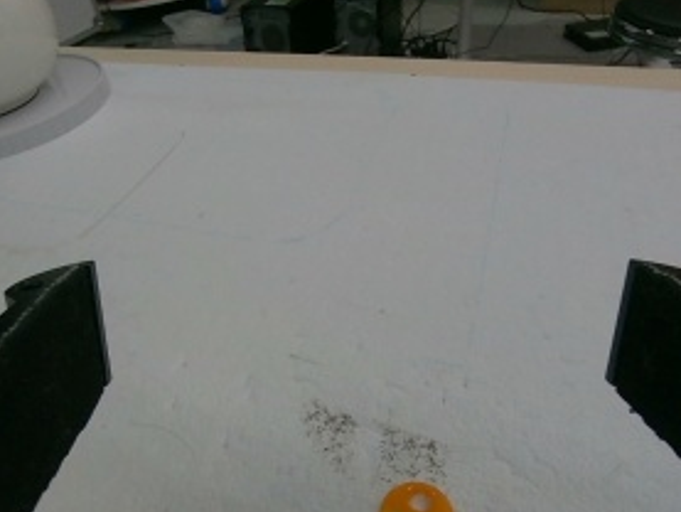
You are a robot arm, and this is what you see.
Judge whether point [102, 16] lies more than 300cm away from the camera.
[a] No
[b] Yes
[a] No
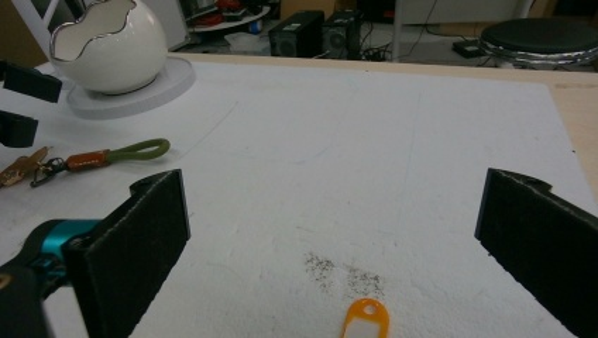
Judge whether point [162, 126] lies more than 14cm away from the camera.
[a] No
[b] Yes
[b] Yes
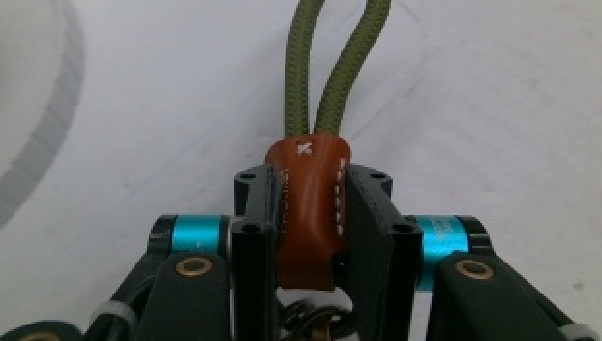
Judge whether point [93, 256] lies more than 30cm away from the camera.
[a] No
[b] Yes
[a] No
